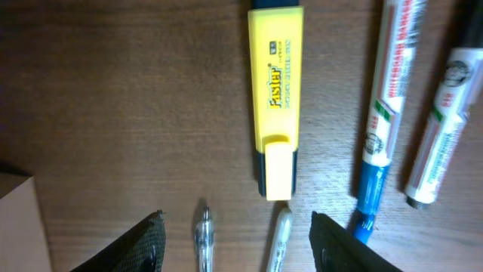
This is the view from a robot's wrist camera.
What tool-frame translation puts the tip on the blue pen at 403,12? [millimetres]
74 mm right, 76 mm up, 52 mm forward
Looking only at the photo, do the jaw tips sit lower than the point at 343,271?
no
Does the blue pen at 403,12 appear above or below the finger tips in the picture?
above
